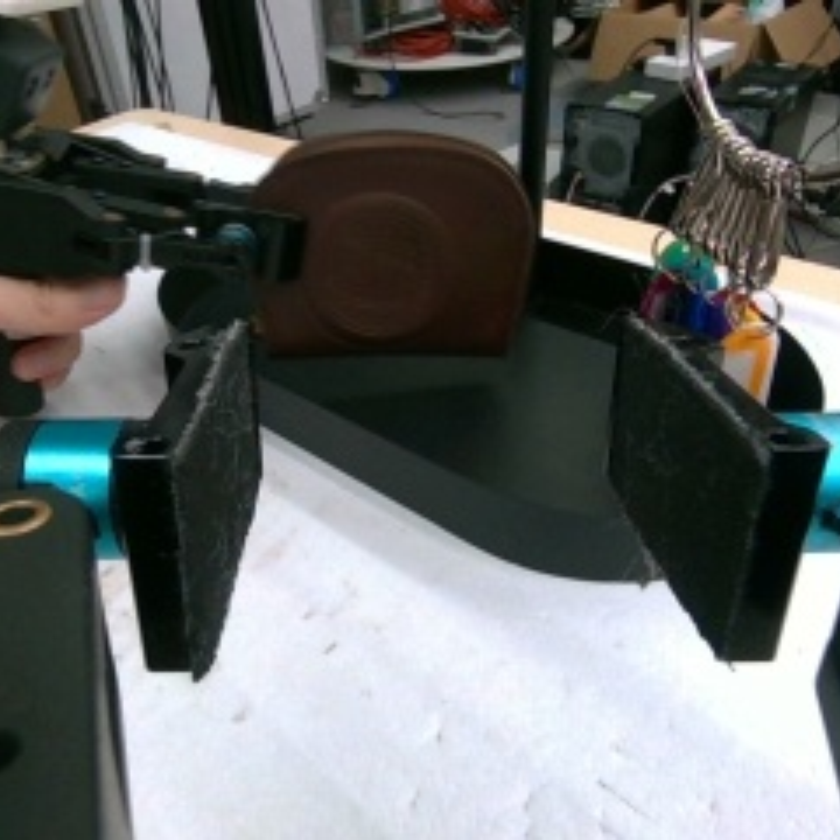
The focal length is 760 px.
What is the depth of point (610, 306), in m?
0.346
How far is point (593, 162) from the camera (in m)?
1.521
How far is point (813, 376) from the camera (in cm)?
26.3
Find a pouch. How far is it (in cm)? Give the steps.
Pixel: (386, 246)
Endpoints: (307, 243), (534, 239)
Apparent size = √((534 - 307)² + (243 - 239)²) = 227 px
Actual size ≈ 8.4 cm
Depth = focal length × actual size / apparent size = 760 × 8.4 / 227 = 28.1 cm
